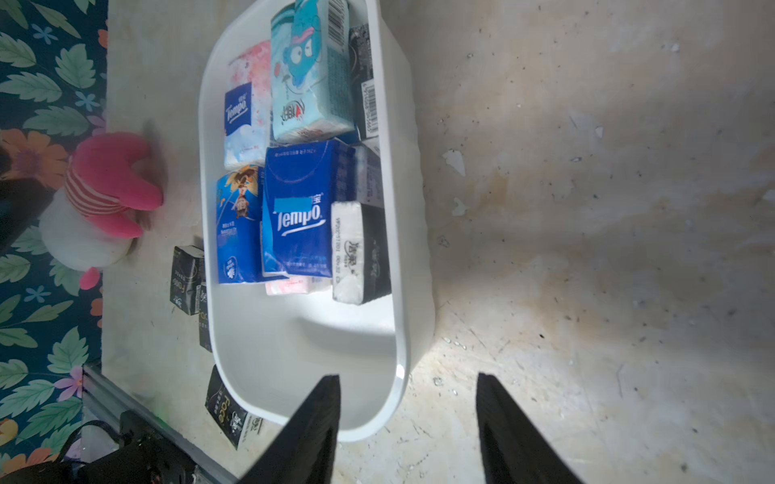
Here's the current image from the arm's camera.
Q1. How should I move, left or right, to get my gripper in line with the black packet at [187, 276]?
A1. left

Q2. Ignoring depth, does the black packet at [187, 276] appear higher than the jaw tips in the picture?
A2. yes

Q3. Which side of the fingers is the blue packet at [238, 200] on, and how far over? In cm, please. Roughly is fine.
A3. left 11 cm

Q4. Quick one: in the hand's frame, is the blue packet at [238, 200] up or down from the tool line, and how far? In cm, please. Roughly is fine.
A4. up 3 cm

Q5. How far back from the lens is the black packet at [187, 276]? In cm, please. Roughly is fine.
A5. 29 cm

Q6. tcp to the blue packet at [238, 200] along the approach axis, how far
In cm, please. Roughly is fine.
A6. 11 cm

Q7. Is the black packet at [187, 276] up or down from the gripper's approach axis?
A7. down

